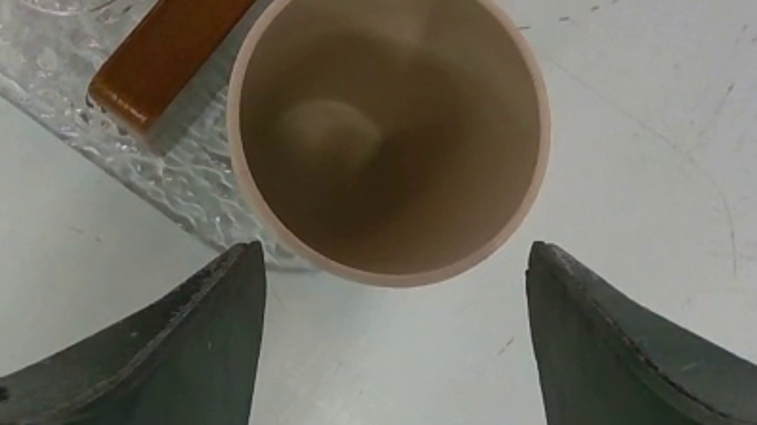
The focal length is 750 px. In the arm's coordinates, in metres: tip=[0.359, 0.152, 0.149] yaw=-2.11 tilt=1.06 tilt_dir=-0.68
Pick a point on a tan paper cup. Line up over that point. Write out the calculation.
Tan paper cup: at (389, 111)
Where the gripper would land: (368, 262)
Gap right in the image ≈ 0.024 m
Gap up in the image ≈ 0.055 m
Image right, in the arm's axes = (cos(yaw), sin(yaw)) = (cos(-2.11), sin(-2.11)) = (-0.513, -0.858)
Image up, in the arm's axes = (-sin(yaw), cos(yaw)) = (0.858, -0.513)
Move = gap right × image right + gap up × image up = 0.024 × (-0.513, -0.858) + 0.055 × (0.858, -0.513) = (0.035, -0.049) m
Goal = tip + move = (0.359, 0.152) + (0.035, -0.049) = (0.394, 0.103) m
Distance to move = √(0.035² + (-0.049)²) = 0.060 m
Lined up to begin with (within 0.02 m)? 0.060 ≥ 0.02, so no
